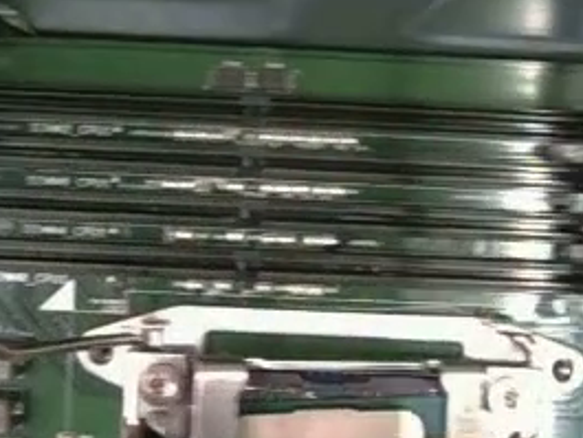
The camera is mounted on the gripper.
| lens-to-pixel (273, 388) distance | 6.9 in |
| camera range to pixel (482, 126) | 7.1 in |
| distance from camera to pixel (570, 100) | 7.1 in |
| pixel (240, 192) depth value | 7.0 in |
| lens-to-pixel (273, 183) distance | 7.0 in |
